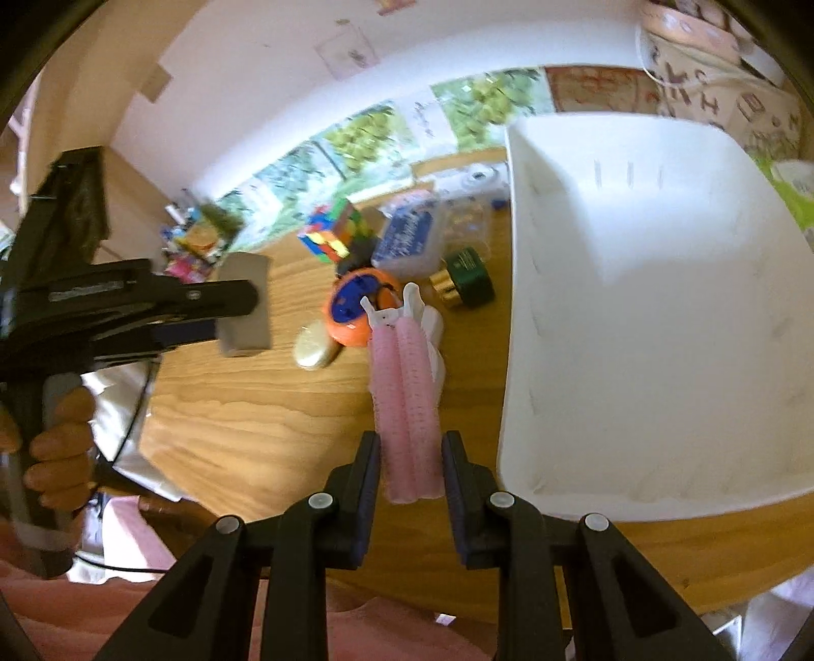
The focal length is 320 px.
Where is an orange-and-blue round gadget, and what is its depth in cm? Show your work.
Position in the image: (346, 320)
Edge pixels: (332, 336), (385, 273)
Size in pixels = sqrt((385 - 332)^2 + (336 - 273)^2) = 82 px
Real size: about 7.2 cm
Depth = focal length * real size / size in pixels = 320 * 7.2 / 82 = 28.1 cm
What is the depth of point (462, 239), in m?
0.26
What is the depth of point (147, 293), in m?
0.09
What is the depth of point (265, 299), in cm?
15.5
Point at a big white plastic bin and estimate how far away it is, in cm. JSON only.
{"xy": [660, 382], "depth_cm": 16.8}
